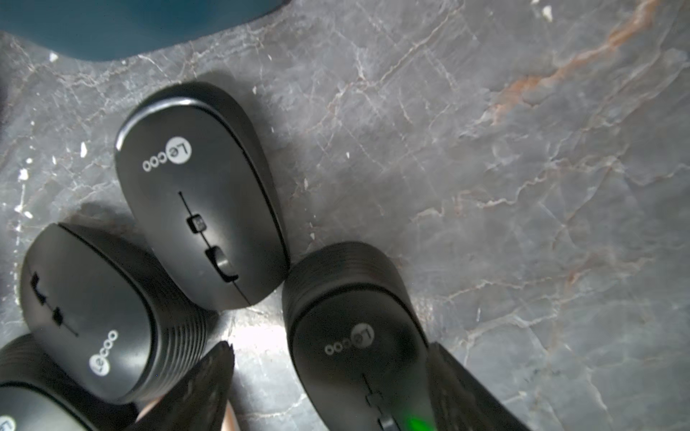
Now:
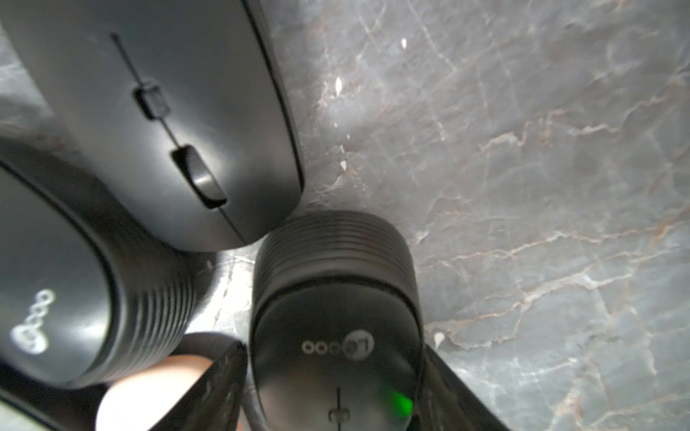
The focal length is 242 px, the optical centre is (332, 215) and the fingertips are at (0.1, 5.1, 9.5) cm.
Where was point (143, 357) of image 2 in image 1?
[168, 381]
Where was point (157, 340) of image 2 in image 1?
[179, 368]
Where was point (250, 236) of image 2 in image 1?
[253, 299]
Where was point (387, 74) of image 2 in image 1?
[338, 175]
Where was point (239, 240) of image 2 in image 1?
[246, 303]
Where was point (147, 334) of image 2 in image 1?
[172, 363]
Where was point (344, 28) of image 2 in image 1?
[307, 148]
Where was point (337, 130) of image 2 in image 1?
[306, 213]
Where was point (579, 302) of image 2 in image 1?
[516, 339]
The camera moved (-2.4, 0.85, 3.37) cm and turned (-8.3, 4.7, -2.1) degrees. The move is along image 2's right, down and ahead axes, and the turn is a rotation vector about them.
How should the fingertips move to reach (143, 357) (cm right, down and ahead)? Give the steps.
In image 1: (168, 381)
Lens distortion: small, but non-square pixels can throw off triangulation
Estimated depth ~ 8.2 cm
Right of the camera ~ -6.4 cm
Down from the camera ~ 4.5 cm
Offset = (right, down, depth) - fingertips = (-6.4, 4.5, 8.2) - (0.1, 5.1, 9.5) = (-6.5, -0.6, -1.3) cm
If I closed now, would that point be between the fingertips? no
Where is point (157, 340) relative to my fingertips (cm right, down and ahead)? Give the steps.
In image 1: (179, 368)
Lens distortion: small, but non-square pixels can throw off triangulation
Estimated depth ~ 8.2 cm
Right of the camera ~ -5.9 cm
Down from the camera ~ 4.0 cm
Offset = (right, down, depth) - fingertips = (-5.9, 4.0, 8.2) - (0.1, 5.1, 9.5) = (-6.0, -1.1, -1.3) cm
If I closed now, would that point be between the fingertips? no
